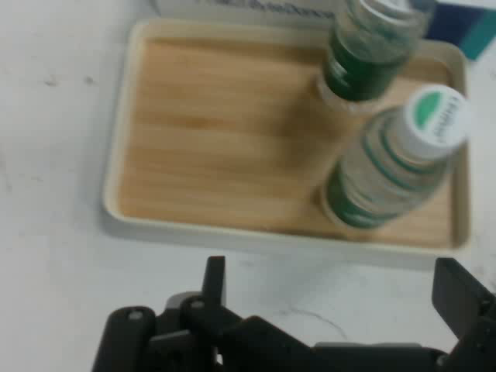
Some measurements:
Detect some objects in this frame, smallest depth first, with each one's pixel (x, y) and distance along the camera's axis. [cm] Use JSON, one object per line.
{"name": "clear plastic water bottle", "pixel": [402, 155], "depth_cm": 26.3}
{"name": "clear plastic water bottle", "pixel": [370, 41], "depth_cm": 32.0}
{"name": "wooden tray", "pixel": [217, 126], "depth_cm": 40.7}

